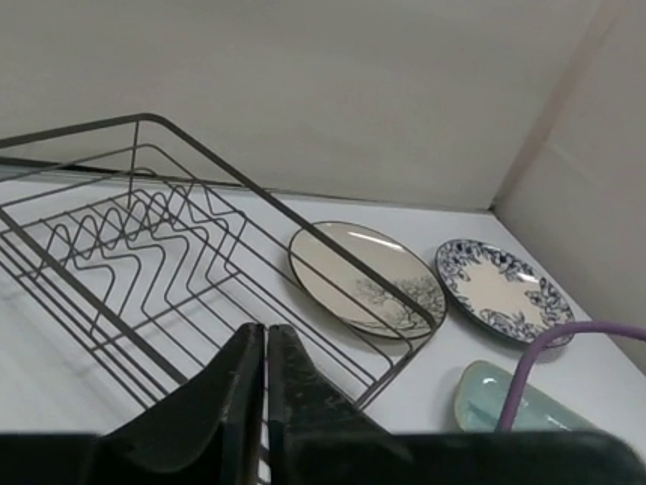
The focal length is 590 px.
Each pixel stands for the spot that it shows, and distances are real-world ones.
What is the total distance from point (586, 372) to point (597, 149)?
14.90 inches

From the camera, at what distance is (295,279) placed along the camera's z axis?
70.3 centimetres

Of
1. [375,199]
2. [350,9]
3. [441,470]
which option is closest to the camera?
[441,470]

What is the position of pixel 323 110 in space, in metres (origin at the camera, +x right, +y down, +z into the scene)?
(-0.001, -0.185, 0.844)

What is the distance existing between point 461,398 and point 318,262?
238mm

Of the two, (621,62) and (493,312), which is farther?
(621,62)

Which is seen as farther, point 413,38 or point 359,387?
point 413,38

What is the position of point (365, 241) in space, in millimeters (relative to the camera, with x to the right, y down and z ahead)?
(58, 0, 829)

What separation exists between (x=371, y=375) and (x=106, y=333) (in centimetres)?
27.0

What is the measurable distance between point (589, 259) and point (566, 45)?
1.121 ft

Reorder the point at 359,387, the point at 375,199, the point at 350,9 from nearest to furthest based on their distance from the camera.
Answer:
1. the point at 359,387
2. the point at 350,9
3. the point at 375,199

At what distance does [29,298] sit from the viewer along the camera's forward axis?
52.8 cm

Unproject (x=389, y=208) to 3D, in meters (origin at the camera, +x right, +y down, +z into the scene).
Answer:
(0.105, -0.054, 0.962)

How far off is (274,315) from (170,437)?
0.564m

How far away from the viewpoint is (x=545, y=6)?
0.898m

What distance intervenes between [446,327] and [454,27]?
0.422m

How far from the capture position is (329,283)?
0.716 meters

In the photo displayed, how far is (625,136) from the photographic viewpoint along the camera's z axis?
0.931 metres

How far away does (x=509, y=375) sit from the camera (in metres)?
0.681

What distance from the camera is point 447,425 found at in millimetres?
607

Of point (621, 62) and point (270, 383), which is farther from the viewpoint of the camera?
point (621, 62)

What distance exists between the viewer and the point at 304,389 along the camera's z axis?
0.096 m

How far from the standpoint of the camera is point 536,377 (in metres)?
0.737
